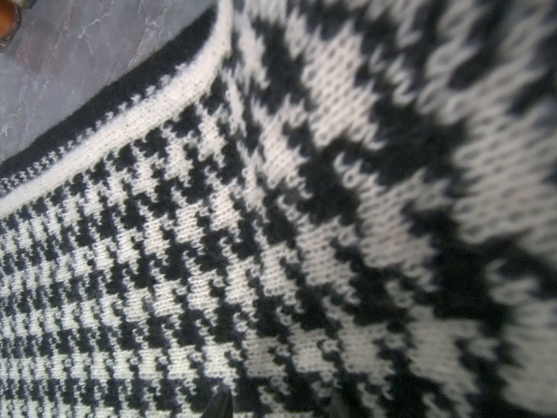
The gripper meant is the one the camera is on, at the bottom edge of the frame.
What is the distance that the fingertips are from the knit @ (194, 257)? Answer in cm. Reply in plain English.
That's about 6.3 cm.
